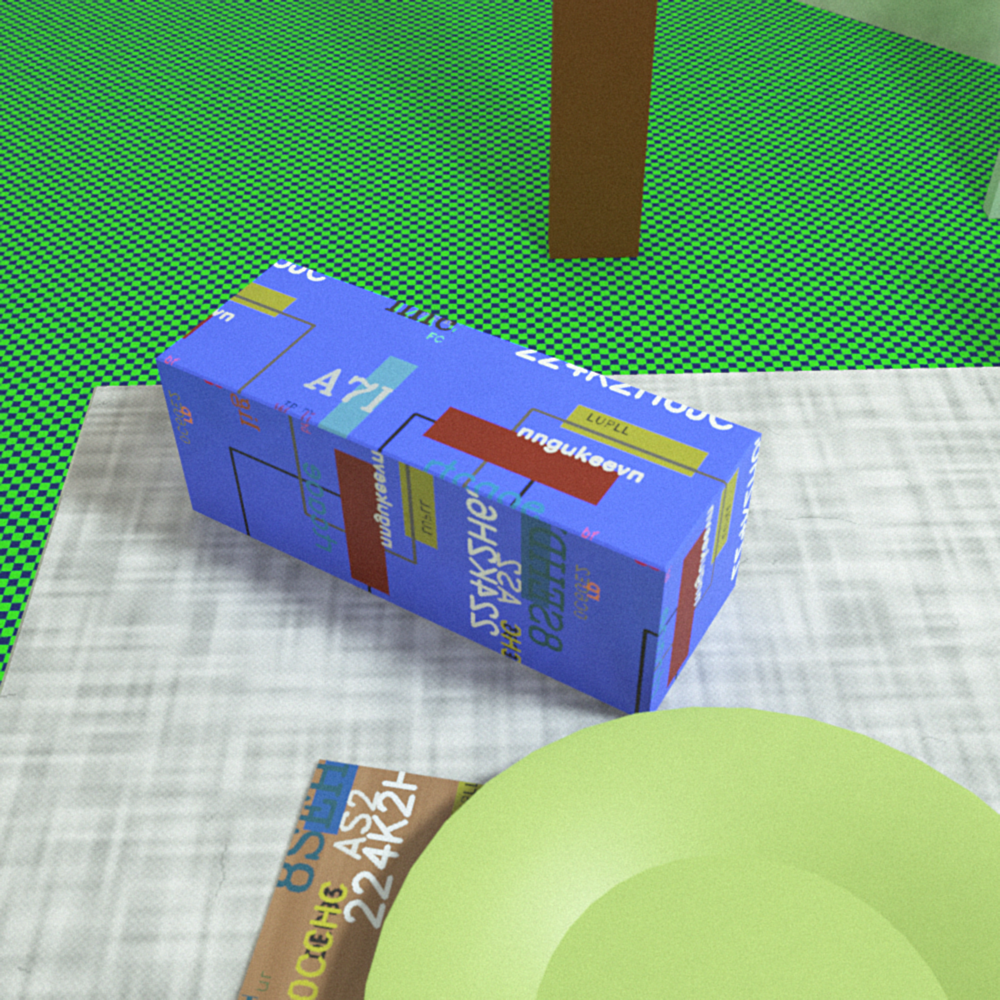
The Euclidean distance from the spot at x=832, y=826 to the box at x=465, y=478 measures 14.6 cm.
From where the picture was taken, the box at x=465, y=478 is about 38.8 cm away.
Looking through the camera, the spot at x=692, y=391 is about 52.8 cm away.
The spot at x=369, y=547 lies at roughly 43.3 cm from the camera.
Of the spot at x=510, y=191 and the spot at x=832, y=826, the shallower in depth is the spot at x=832, y=826.
In this image, the depth of the spot at x=982, y=872 is roughly 35.7 cm.
